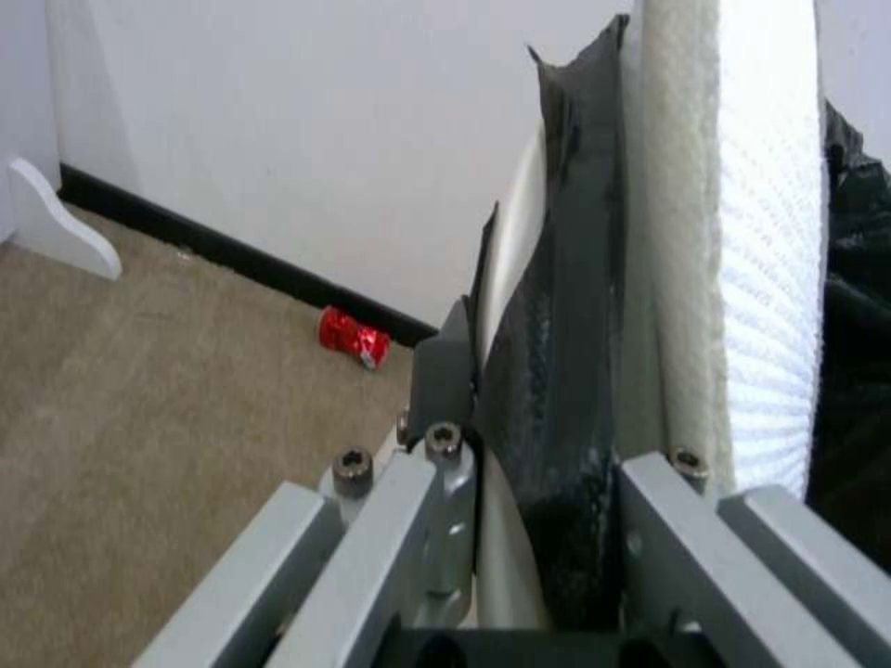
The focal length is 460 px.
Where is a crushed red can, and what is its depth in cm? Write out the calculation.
Pixel: (354, 336)
Opposite edges: (320, 322), (386, 355)
Apparent size = √((386 − 320)² + (355 − 322)²) = 74 px
Actual size ≈ 13.2 cm
Depth = focal length × actual size / apparent size = 460 × 13.2 / 74 = 82.1 cm
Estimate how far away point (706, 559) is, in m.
0.067
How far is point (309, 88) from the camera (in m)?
0.721
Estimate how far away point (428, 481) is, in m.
0.084
